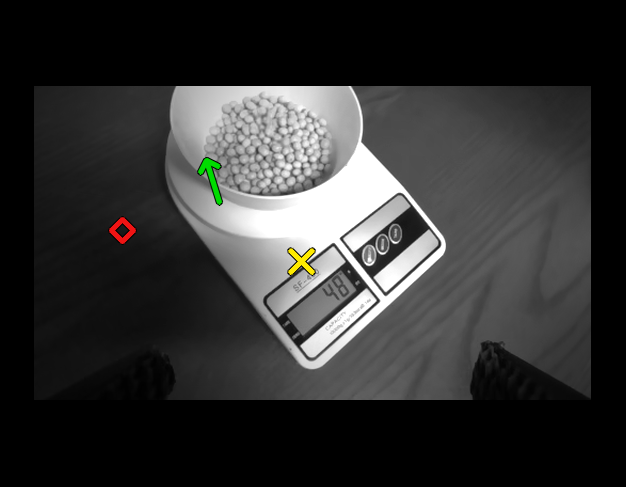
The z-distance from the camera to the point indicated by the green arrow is 24.6 cm.
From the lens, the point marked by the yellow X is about 25.4 cm away.
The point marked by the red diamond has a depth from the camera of 27.0 cm.
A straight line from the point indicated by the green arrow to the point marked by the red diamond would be 9.0 cm long.
